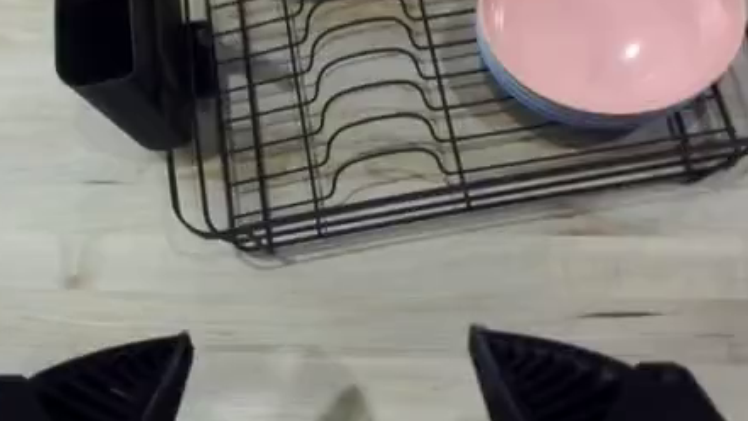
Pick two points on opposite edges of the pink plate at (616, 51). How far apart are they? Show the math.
Physical size ≈ 15.7 cm
Opposite edges: (492, 52), (736, 52)
Apparent size = 736 − 492 = 244 px
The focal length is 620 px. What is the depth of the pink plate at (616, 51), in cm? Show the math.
Depth = focal length × physical size ÷ apparent size = 620 × 15.7 ÷ 244 = 39.9 cm
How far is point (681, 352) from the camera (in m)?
0.426
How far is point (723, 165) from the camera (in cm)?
44.2
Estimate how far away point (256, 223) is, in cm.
46.6
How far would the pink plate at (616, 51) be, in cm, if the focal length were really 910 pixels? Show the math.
Depth = focal length × physical size ÷ apparent size = 910 × 15.7 ÷ 244 = 58.6 cm
